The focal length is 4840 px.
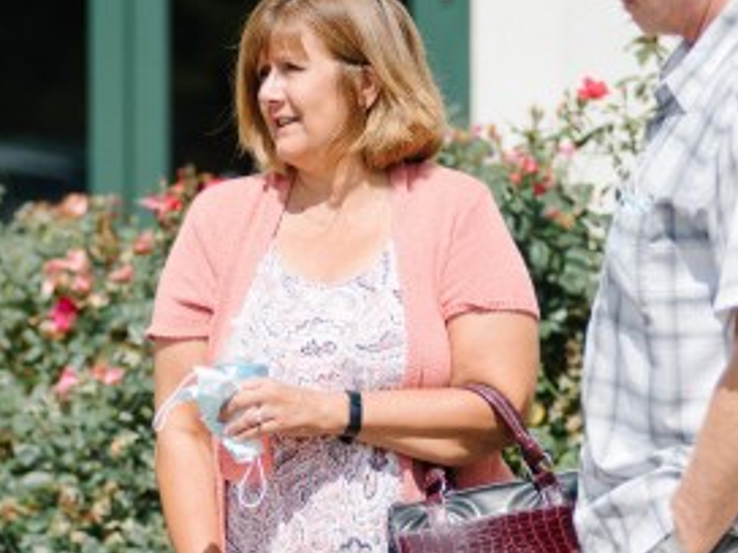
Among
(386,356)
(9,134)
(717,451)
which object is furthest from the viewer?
(9,134)

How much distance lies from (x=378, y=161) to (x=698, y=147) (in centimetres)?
136

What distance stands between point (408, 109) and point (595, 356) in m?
1.03

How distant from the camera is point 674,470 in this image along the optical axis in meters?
6.42

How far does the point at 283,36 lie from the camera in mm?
7574

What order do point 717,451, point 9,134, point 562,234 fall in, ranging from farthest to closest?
point 9,134, point 562,234, point 717,451

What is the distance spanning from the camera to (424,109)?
24.9ft

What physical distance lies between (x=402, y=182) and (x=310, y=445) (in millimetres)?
461

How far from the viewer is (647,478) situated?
6463mm

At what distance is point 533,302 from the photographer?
7632 millimetres

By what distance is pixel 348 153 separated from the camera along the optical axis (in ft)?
25.0

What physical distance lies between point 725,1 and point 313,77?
1201 millimetres

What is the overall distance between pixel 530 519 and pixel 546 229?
3286 millimetres

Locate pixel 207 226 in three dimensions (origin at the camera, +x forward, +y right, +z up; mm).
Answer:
(7748, -258, 80)

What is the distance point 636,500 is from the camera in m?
6.48

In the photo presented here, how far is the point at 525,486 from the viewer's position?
23.6ft

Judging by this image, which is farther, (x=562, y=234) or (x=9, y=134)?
(x=9, y=134)

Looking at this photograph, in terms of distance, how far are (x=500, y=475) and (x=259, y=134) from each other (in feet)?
2.23

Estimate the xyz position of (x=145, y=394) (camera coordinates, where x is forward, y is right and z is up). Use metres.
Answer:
(9.98, -0.46, -0.24)

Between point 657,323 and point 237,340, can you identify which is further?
point 237,340

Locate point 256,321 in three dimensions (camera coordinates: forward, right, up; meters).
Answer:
(7.52, -0.17, -0.07)

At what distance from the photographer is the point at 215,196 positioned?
25.7 ft
